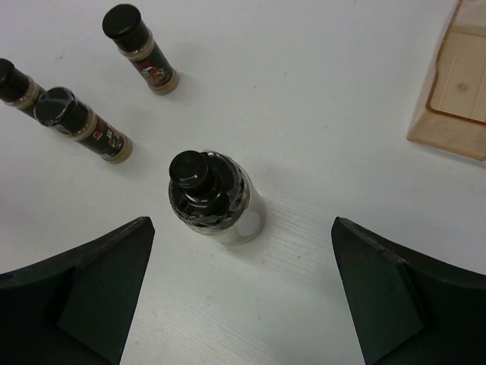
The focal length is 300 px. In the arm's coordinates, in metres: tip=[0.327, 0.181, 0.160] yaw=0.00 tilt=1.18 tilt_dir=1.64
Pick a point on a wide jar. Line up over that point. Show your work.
Wide jar: at (216, 199)
Going straight down, the gripper lands at: (271, 252)
Gap right in the picture: about -0.025 m
Gap up in the picture: about 0.025 m
Picture right, in the arm's axes = (cos(yaw), sin(yaw)) = (cos(0.00), sin(0.00)) = (1.000, 0.000)
Picture up, in the arm's axes = (-sin(yaw), cos(yaw)) = (0.000, 1.000)
Move = gap right * picture right + gap up * picture up = -0.025 * (1.000, 0.000) + 0.025 * (0.000, 1.000) = (-0.025, 0.025) m
Target = tip + move = (0.327, 0.181) + (-0.025, 0.025) = (0.302, 0.206) m
Distance to move = sqrt((-0.025)^2 + 0.025^2) = 0.035 m
Already lined up (within 0.02 m)? 0.035 >= 0.02, so no
